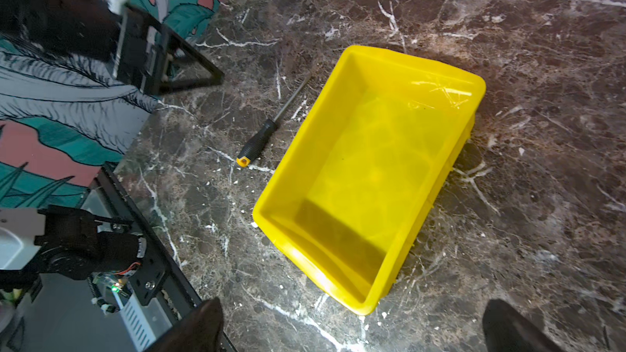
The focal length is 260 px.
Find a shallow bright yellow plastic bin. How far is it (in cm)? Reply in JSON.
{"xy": [342, 209], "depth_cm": 35.0}
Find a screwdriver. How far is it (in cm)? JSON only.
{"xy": [254, 148], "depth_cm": 43.2}
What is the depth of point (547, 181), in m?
0.269
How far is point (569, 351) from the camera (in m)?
0.226
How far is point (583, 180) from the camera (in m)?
0.258
